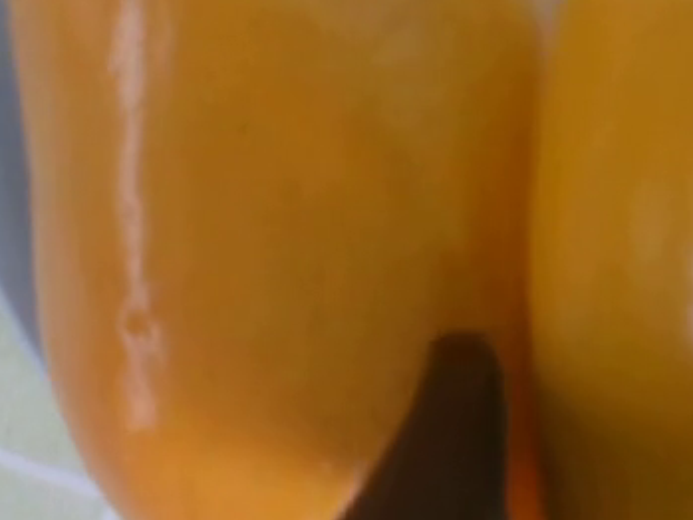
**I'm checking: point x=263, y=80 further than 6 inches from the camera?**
No

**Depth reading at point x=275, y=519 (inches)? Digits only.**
4.7

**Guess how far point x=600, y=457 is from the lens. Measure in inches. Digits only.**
4.0

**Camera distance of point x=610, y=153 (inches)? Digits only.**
3.7

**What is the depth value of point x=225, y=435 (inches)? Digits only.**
4.6

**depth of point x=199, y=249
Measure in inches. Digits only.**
4.4

